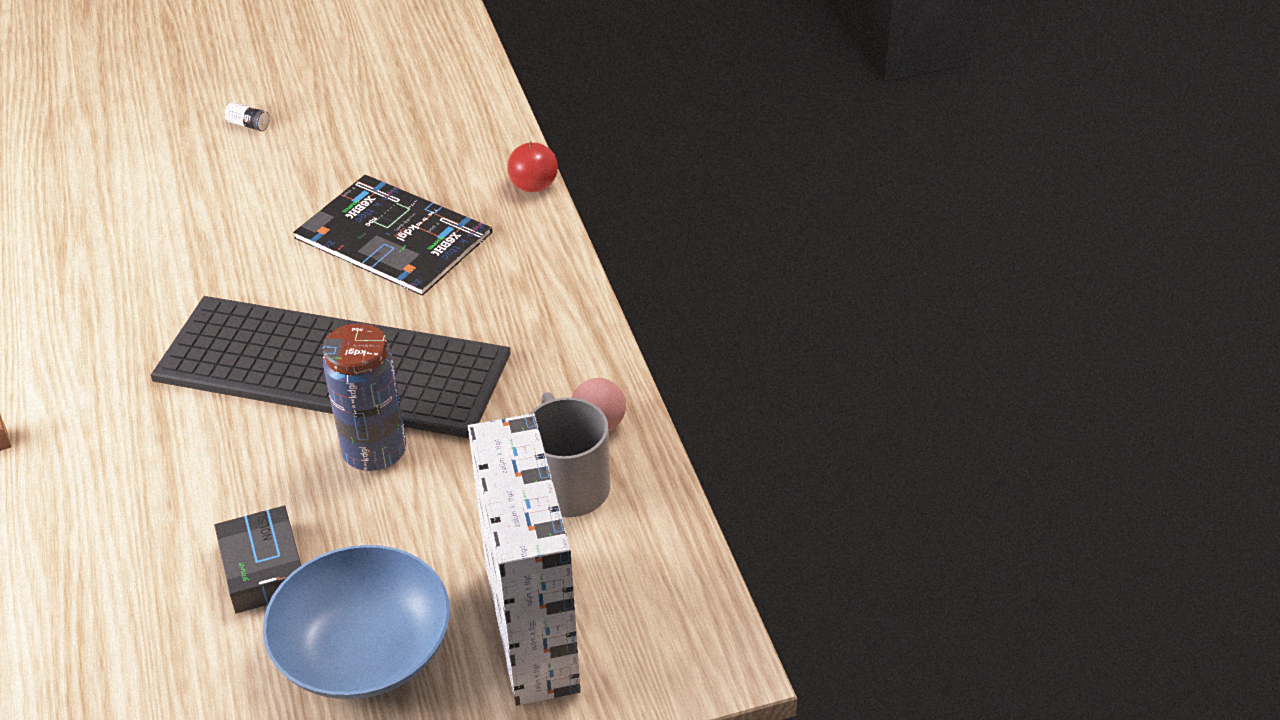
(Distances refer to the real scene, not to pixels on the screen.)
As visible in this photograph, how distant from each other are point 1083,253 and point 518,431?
1749 mm

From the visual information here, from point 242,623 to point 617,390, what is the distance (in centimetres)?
42.9

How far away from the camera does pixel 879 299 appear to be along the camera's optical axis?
2808 mm

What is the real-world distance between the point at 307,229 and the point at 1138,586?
1.286 metres

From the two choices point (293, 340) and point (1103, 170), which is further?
point (1103, 170)

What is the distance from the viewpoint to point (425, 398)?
1.689 meters

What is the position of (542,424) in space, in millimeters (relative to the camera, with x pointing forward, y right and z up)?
(1600, -96, -63)

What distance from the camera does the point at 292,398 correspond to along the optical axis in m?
1.697

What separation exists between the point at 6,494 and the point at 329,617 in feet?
1.247

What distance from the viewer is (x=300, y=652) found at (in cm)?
146.8

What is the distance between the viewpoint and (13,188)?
1984 millimetres

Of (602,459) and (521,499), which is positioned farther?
(602,459)

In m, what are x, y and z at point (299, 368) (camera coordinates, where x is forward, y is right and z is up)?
(1.724, -0.360, -0.009)

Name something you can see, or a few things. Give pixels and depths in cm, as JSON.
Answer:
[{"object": "jar", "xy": [364, 396], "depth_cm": 156.0}, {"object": "mug", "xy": [571, 437], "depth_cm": 162.6}]

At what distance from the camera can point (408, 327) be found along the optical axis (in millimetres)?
1793

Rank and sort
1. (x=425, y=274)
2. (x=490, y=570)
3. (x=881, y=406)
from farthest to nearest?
(x=881, y=406), (x=425, y=274), (x=490, y=570)

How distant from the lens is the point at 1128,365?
2.682 m

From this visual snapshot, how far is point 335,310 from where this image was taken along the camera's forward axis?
5.954 feet
